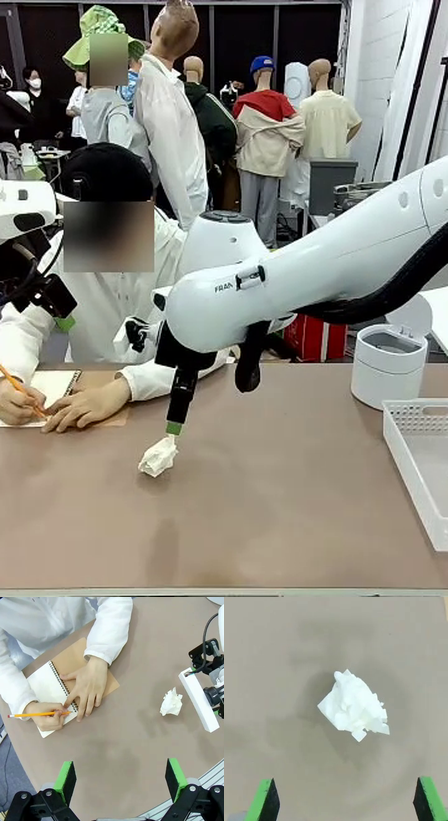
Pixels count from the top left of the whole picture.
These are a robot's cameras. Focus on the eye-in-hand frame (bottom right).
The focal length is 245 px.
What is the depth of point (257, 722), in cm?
25.8
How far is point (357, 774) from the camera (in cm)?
27.8
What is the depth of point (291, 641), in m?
0.248
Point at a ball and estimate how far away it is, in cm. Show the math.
Position in the image: (352, 714)
Edges: (336, 728), (371, 693)
Apparent size = √((371 − 336)² + (728 − 693)²) = 49 px
True size ≈ 4.6 cm
Depth = focal length × true size / apparent size = 245 × 4.6 / 49 = 23.0 cm
